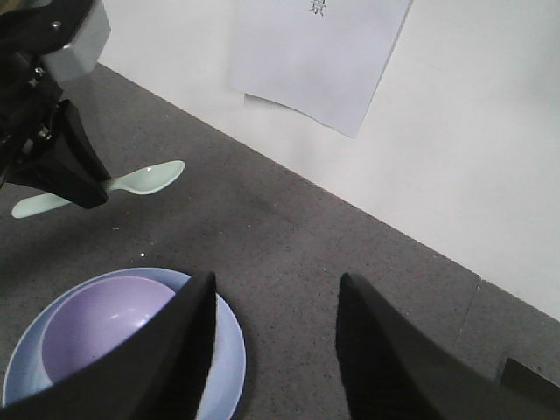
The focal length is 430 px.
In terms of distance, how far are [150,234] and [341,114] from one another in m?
0.31

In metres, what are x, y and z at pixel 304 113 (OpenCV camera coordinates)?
(0.031, -0.121, 0.640)

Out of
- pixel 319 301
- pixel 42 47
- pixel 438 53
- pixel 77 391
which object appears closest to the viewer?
pixel 77 391

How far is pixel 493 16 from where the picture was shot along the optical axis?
0.45m

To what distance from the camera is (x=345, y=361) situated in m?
0.11

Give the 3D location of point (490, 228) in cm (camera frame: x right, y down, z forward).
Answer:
(26.9, 4.4, 57.1)

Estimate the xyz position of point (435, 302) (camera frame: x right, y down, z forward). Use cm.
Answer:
(19.8, 14.0, 57.3)

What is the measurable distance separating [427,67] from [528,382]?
38.2 cm

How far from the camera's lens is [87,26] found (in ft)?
0.82

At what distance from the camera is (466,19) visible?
464 millimetres

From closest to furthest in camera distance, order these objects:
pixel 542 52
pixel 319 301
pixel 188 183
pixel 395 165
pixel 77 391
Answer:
pixel 77 391 → pixel 542 52 → pixel 319 301 → pixel 395 165 → pixel 188 183

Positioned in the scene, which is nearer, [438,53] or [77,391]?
[77,391]

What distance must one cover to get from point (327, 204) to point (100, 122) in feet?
1.31

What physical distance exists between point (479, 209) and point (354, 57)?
252 mm

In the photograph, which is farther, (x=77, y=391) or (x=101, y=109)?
(x=101, y=109)

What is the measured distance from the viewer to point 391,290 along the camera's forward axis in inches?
22.69

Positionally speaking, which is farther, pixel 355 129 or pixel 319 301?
pixel 355 129

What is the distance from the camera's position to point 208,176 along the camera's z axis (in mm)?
676

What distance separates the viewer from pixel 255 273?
560 mm

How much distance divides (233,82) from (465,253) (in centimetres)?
41.5

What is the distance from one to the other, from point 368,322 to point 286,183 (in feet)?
1.99

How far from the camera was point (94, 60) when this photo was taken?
0.26 m

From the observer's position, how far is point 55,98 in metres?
0.29
